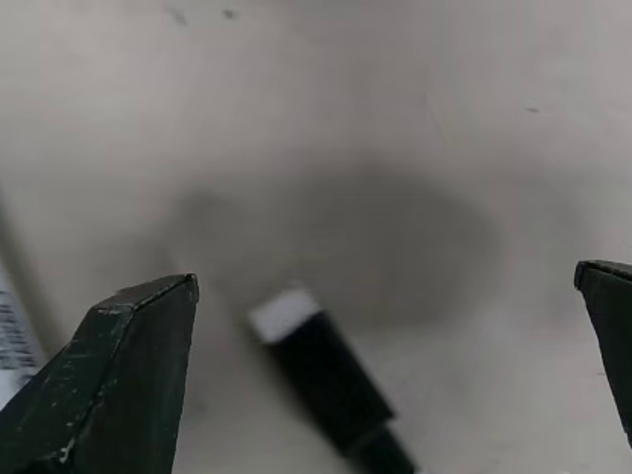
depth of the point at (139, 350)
About 7.6 cm from the camera.

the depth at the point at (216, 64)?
12.7 cm, roughly.

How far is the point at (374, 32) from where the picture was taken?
12.9 cm, roughly.

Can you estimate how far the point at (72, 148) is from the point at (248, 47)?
Roughly 4.2 cm.

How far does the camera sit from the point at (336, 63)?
Approximately 12.8 cm.

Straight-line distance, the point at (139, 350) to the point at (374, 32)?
approx 8.7 cm

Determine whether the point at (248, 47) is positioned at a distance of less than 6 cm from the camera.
nope

